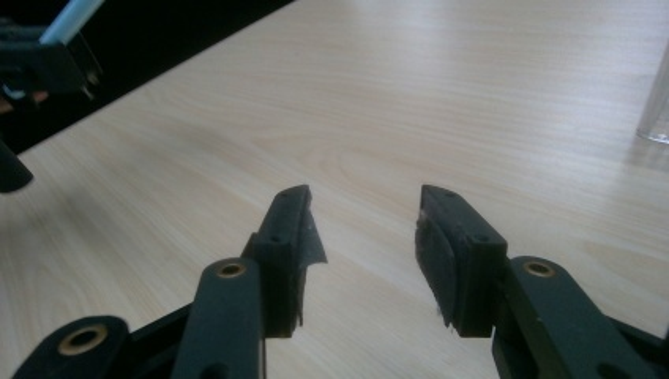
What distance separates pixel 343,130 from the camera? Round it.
Pixel 343,130 appears at a camera distance of 11 inches.
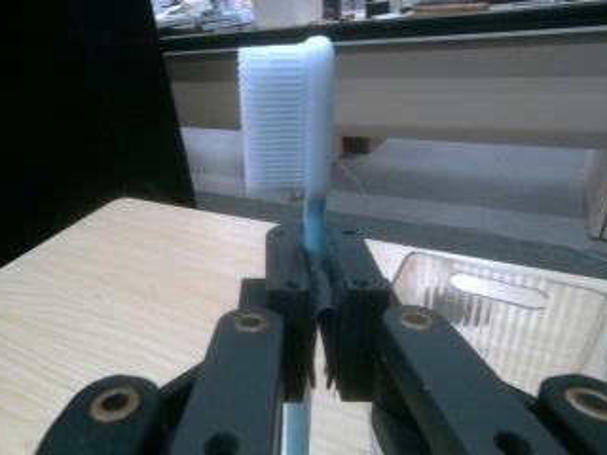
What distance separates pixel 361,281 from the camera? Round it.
Pixel 361,281 appears at a camera distance of 3 inches.
